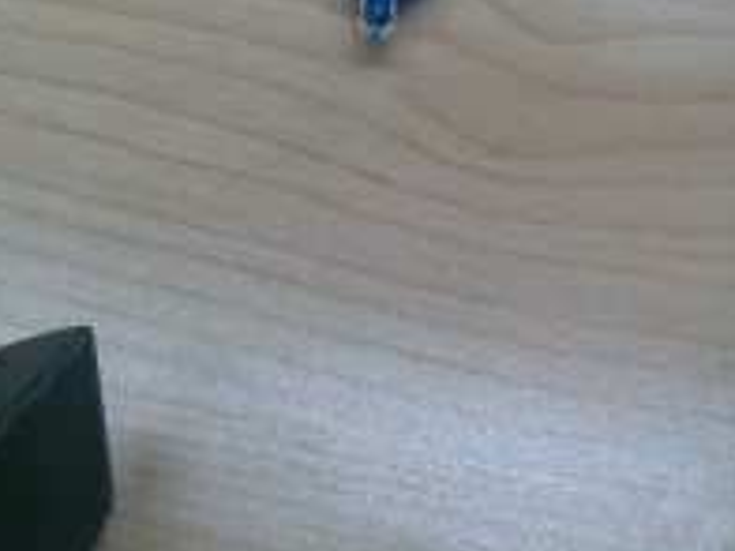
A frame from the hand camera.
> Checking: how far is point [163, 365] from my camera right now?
0.109 m
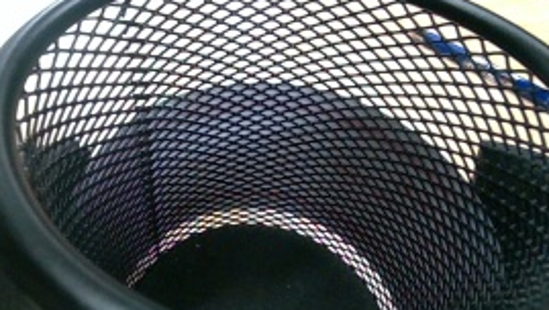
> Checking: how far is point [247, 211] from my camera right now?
0.157 m
